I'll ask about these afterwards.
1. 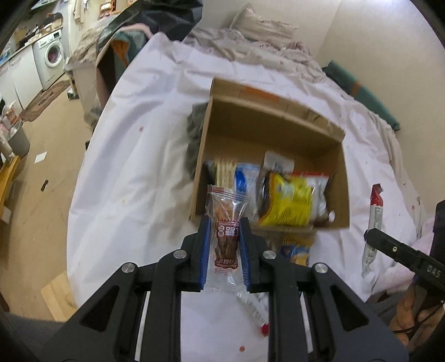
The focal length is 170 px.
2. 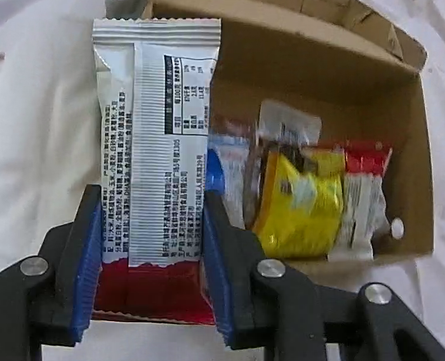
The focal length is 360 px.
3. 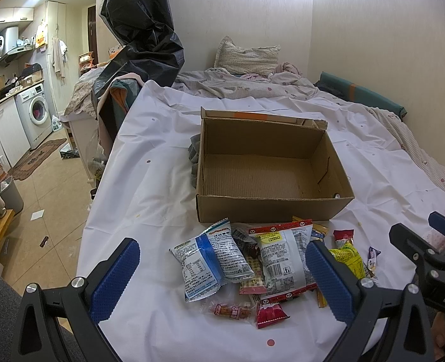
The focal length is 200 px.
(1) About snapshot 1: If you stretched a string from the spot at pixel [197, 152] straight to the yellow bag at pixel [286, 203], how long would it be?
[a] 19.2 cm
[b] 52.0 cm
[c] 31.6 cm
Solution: a
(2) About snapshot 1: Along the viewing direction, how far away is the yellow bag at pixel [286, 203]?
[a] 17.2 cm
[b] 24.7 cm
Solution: b
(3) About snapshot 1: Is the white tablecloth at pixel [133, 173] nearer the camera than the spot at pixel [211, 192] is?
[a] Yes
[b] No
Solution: b
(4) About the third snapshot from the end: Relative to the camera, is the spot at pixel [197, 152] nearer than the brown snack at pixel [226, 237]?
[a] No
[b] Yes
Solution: a
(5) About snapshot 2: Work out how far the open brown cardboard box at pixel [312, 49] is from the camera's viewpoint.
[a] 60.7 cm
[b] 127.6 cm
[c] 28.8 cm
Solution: c
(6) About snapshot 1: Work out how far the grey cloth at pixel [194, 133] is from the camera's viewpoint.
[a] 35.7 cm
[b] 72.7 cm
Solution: a
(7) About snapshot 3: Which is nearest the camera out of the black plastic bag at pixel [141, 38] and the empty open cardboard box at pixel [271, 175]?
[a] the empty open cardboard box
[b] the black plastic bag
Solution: a
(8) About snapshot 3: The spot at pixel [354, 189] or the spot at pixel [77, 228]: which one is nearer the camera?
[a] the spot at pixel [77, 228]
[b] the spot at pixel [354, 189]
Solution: b
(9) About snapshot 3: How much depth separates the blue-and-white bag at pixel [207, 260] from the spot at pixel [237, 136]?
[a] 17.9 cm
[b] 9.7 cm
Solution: a
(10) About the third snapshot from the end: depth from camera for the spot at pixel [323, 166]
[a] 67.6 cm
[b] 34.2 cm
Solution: b
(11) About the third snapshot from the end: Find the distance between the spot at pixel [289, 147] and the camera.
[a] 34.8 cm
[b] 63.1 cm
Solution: a
